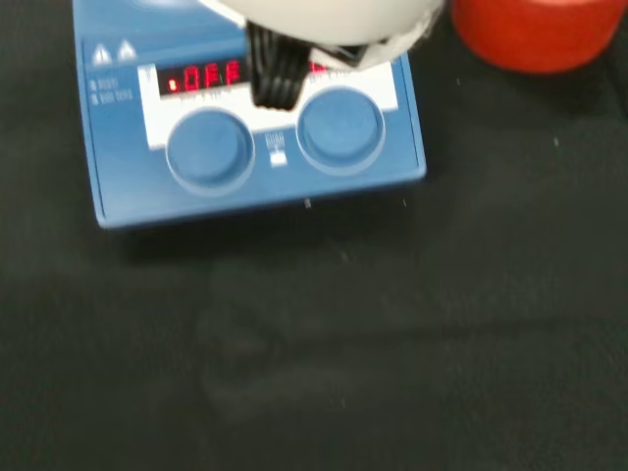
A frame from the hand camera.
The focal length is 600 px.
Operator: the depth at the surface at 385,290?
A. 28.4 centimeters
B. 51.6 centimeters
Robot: A
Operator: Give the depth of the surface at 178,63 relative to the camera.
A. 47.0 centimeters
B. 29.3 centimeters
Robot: B
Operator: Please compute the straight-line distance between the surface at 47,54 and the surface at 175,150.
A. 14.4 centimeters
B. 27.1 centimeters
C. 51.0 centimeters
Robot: A
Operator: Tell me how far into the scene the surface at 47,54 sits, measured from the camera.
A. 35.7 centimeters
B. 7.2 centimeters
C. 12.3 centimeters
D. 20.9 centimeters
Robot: A
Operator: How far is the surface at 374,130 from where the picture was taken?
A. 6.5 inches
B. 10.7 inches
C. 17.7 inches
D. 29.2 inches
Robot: B
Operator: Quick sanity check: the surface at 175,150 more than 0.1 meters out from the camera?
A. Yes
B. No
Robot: A
